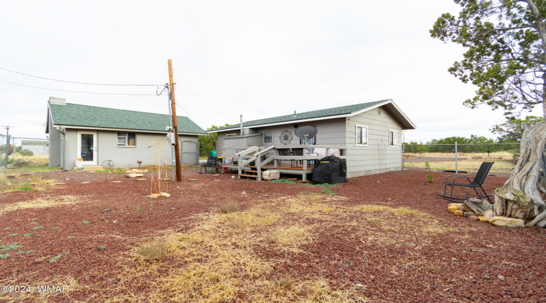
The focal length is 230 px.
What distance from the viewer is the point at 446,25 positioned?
366 inches

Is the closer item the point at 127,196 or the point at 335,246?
the point at 335,246

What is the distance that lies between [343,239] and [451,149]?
28334mm

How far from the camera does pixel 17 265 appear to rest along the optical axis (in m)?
2.34

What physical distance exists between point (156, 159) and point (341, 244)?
52.0ft

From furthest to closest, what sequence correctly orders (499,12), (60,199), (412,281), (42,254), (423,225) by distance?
(499,12) > (60,199) > (423,225) > (42,254) > (412,281)

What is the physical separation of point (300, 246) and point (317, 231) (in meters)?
0.65

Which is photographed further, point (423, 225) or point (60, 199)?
point (60, 199)

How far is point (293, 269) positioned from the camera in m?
2.33

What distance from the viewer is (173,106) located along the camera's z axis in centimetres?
866

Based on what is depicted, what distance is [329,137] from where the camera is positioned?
35.1ft

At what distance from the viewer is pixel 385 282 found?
2098mm

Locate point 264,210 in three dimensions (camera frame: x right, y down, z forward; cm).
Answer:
(-17, 121, 470)

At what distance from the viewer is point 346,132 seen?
1002cm

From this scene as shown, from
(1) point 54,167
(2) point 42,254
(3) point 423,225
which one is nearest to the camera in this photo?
(2) point 42,254

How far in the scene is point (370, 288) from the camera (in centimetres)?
201

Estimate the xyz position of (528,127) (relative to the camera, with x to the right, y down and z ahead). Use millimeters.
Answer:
(5356, -503, 4832)

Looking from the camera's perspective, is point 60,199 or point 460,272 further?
point 60,199

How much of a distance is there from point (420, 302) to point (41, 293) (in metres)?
3.08

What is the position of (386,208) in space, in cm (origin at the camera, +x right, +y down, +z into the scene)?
(244, 122, 496)

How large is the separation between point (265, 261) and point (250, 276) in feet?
1.08

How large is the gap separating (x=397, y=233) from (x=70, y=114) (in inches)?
713

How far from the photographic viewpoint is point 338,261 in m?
2.52
